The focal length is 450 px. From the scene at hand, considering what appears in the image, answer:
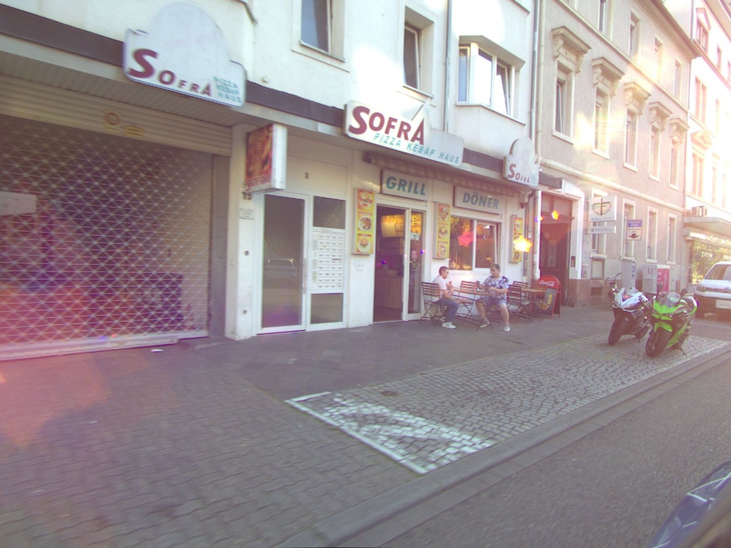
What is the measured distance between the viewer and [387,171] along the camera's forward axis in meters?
9.12

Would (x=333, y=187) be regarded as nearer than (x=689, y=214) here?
Yes

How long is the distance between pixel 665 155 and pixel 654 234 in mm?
3418

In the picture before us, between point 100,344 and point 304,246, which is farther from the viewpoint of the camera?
point 304,246

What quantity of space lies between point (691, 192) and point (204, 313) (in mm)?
25437

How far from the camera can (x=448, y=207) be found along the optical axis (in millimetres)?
10443

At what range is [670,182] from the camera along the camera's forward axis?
70.9 ft

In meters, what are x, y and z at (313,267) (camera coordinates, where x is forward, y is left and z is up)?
(8.07, 0.95, 0.11)

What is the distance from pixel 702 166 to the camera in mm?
25577

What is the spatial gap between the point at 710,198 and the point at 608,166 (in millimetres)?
14143

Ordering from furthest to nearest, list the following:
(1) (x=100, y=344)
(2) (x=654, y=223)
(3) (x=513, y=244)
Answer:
(2) (x=654, y=223) → (3) (x=513, y=244) → (1) (x=100, y=344)

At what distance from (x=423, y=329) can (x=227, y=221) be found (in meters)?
4.14

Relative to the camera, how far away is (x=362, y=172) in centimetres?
874

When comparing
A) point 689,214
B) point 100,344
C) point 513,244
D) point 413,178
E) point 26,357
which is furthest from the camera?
point 689,214

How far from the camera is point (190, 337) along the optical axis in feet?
22.8

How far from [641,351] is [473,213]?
4.67m

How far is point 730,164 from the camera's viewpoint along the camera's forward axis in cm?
2925

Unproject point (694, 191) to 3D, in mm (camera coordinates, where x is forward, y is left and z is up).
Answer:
(24212, -16726, 4048)

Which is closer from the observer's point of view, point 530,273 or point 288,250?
point 288,250

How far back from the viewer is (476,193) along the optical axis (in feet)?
36.9

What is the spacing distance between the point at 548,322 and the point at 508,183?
11.9ft

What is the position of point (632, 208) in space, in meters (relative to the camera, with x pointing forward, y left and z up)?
(18.85, -10.64, 2.55)

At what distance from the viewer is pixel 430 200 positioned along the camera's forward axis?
10210 mm
